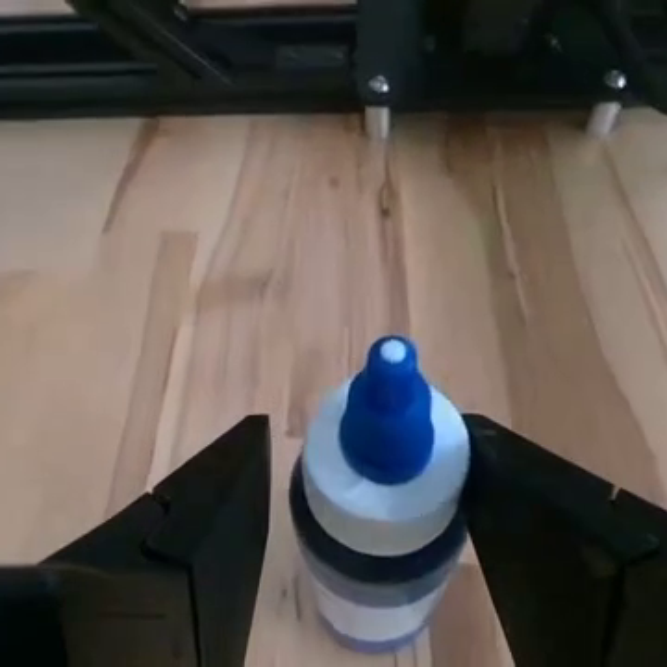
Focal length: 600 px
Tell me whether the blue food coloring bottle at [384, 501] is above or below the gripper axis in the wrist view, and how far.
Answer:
0.1 inches down
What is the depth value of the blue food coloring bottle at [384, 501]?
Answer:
3.7 inches
